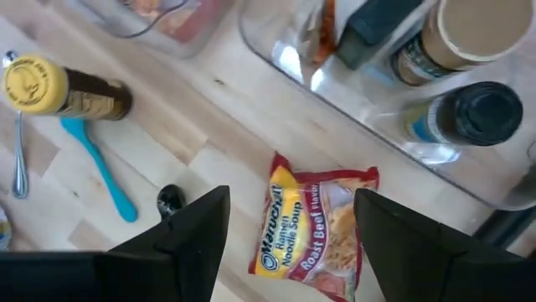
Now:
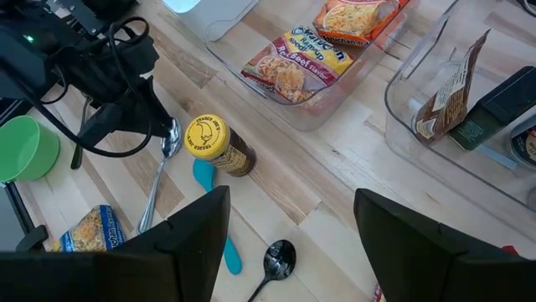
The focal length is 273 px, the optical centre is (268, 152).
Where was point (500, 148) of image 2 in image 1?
[382, 65]
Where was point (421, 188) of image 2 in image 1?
[306, 114]
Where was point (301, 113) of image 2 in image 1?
[168, 39]
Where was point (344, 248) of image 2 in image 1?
[235, 183]
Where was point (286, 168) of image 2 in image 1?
[167, 105]
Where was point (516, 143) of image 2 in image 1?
[392, 61]
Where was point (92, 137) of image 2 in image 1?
out of view
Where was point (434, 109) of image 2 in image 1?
[309, 28]
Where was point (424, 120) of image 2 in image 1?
[303, 40]
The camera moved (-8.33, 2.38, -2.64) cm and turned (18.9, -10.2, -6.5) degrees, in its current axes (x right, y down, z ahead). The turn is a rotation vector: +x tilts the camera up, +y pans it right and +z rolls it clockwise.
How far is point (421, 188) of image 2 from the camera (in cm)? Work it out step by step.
Match in image 1: (306, 114)
Lens distortion: small
Corrected for the turn = (306, 114) rotated by (-18.9, 10.2, 6.5) degrees = (358, 213)
Shift in x = 358 − 421 = -63 px
Pixels from centre = 358 − 268 = 90 px
Depth = (focal length × move right − pixels from centre × move ahead) / shift = (273 × (-8.33) − 90 × (-2.64)) / (-63) = (-2274.09 − (-237.6)) / (-63) = -2036.49 / (-63) = 32.3 cm
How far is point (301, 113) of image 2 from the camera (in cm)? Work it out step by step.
Match in image 1: (168, 39)
Lens distortion: small
Corrected for the turn = (168, 39) rotated by (-18.9, 10.2, 6.5) degrees = (233, 131)
Shift in x = 233 − 301 = -68 px
Pixels from centre = 233 − 268 = -35 px
Depth = (focal length × move right − pixels from centre × move ahead) / shift = (273 × (-8.33) − (-35) × (-2.64)) / (-68) = (-2274.09 − 92.4) / (-68) = -2366.49 / (-68) = 34.8 cm
